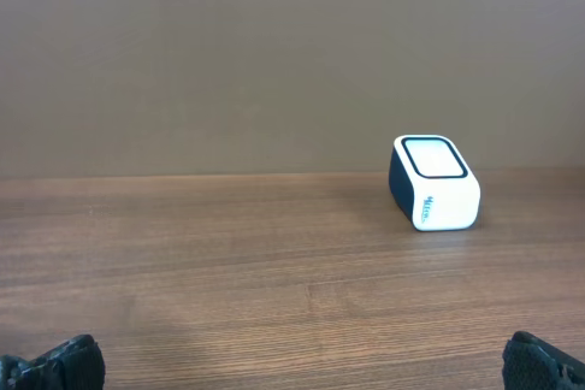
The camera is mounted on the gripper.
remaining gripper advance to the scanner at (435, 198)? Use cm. 36.2 cm
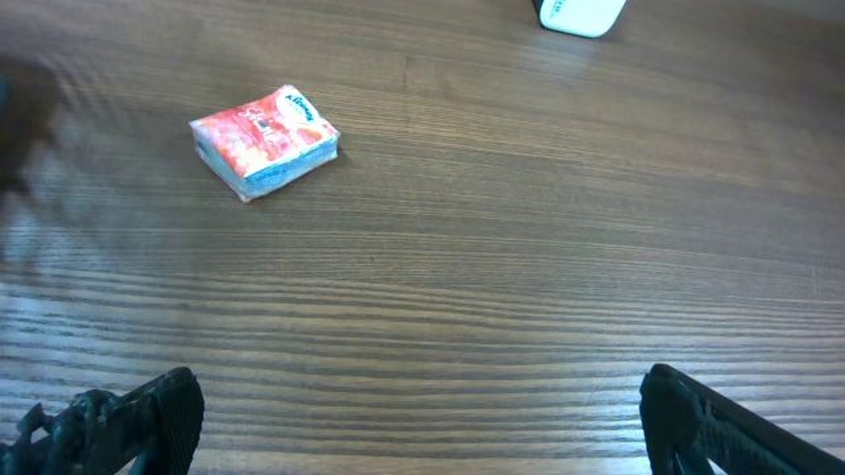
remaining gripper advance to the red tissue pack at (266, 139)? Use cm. 18.1 cm
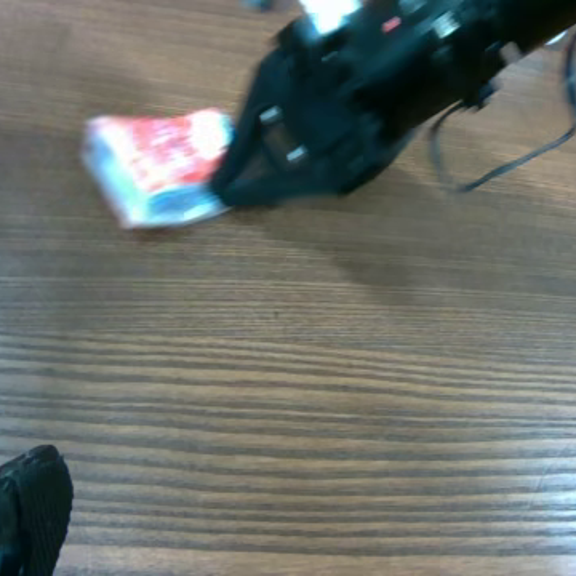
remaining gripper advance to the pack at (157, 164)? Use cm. 18.5 cm
